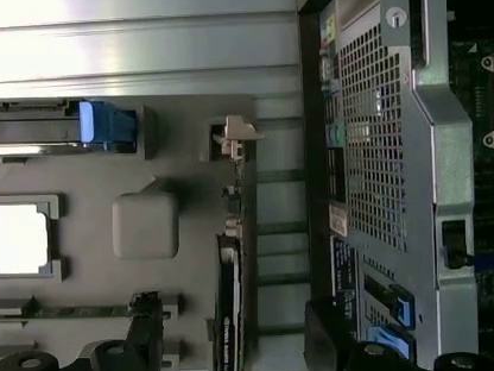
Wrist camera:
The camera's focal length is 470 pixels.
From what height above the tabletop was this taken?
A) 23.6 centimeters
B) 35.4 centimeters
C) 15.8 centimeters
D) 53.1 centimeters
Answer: B) 35.4 centimeters
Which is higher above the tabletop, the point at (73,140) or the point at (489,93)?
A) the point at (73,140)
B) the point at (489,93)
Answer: A) the point at (73,140)
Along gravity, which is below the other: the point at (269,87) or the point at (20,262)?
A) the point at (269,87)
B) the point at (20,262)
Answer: A) the point at (269,87)
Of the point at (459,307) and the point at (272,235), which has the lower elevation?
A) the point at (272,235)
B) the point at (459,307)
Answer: A) the point at (272,235)
